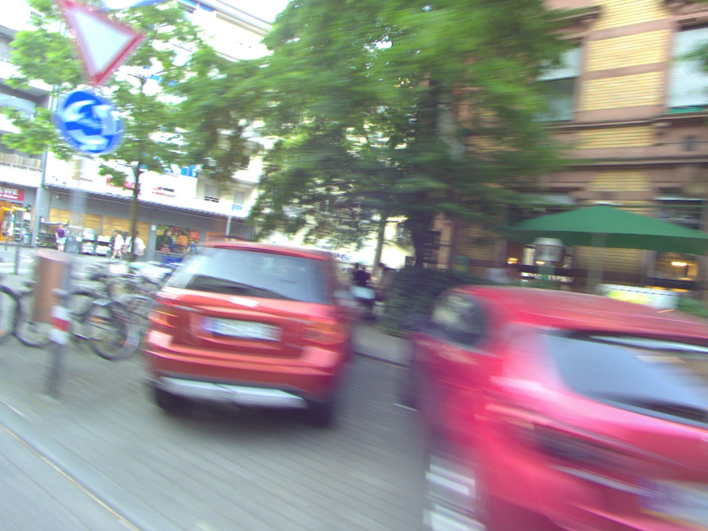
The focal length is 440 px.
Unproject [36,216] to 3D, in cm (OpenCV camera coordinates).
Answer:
(-1875, -278, 2698)

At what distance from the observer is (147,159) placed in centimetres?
1126

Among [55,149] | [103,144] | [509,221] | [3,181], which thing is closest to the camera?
[103,144]

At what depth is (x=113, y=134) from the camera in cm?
464

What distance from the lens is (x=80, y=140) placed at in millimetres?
4392

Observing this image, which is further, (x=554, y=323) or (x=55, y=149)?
(x=55, y=149)

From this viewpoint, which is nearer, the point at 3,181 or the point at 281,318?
the point at 281,318

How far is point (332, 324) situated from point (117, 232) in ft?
88.1

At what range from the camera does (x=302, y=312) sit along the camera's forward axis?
3.57 m

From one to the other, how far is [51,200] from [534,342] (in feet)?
103

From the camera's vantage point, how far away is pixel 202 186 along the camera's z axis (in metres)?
32.5

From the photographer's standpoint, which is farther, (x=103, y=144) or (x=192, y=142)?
(x=192, y=142)

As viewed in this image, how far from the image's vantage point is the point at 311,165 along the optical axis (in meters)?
6.34

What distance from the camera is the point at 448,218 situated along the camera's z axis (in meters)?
6.77

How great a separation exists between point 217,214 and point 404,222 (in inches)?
961

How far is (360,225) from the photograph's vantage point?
740 centimetres

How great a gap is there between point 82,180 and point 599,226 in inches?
1159

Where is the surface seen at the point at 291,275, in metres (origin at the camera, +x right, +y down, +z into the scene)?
(-0.53, 0.08, 3.76)

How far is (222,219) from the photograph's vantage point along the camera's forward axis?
99.6 feet

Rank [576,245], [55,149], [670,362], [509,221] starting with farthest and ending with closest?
1. [55,149]
2. [576,245]
3. [509,221]
4. [670,362]

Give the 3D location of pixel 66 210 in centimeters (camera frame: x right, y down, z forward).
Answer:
(-1727, -318, 2742)

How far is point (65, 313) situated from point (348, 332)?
98.8 inches

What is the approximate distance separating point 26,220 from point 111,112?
28515mm
